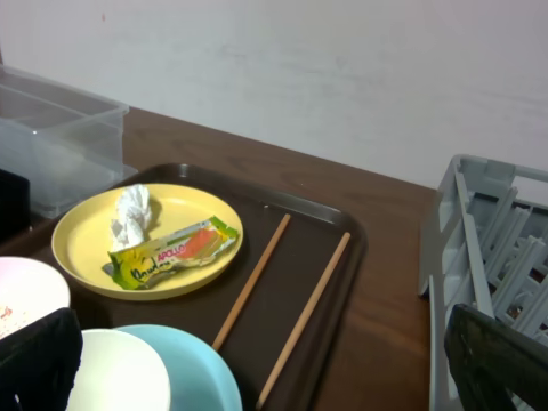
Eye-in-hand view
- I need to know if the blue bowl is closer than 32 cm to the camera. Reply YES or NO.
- YES.
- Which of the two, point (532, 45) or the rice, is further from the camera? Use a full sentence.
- This photo doesn't show any rice.
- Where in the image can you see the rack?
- (533, 251)
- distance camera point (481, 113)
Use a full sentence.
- Relative to the camera, point (481, 113) sits at a depth of 51.5 cm.
